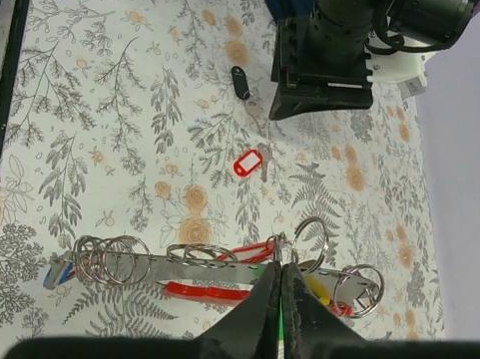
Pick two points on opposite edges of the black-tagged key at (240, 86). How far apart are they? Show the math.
Actual size ≈ 4.7 cm
Edge pixels: (236, 65), (244, 99)
Size in the image = √((244 - 236)² + (99 - 65)²) = 35 px
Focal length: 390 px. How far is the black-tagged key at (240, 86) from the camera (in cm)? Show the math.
Depth = focal length · actual size / size in the image = 390 · 4.7 / 35 = 52.4 cm
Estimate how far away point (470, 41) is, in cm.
79.8
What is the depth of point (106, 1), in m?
0.410
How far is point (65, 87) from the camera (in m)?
0.364
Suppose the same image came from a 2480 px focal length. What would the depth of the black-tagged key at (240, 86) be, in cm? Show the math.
Depth = focal length · actual size / size in the image = 2480 · 4.7 / 35 = 333.0 cm
